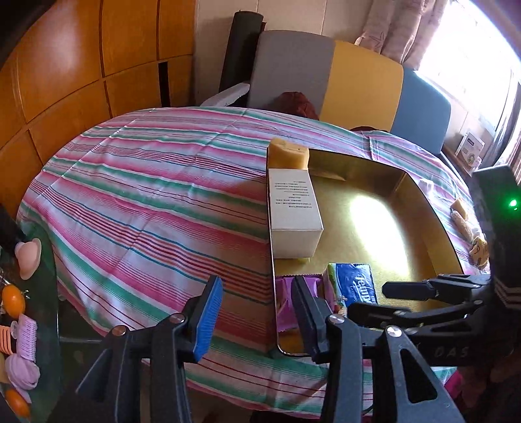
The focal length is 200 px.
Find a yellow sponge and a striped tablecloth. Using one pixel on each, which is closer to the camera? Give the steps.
Yellow sponge: pixel (288, 156), depth ≈ 24.6 cm
Striped tablecloth: pixel (146, 182), depth ≈ 29.3 cm
Comparison: 24.6 < 29.3
Closer: yellow sponge
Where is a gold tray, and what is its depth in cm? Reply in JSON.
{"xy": [420, 195], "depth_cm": 25.9}
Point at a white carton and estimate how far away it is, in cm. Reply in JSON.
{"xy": [293, 211], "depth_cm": 19.5}
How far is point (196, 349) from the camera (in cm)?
6.5
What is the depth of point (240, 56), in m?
0.78
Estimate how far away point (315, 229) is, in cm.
18.2
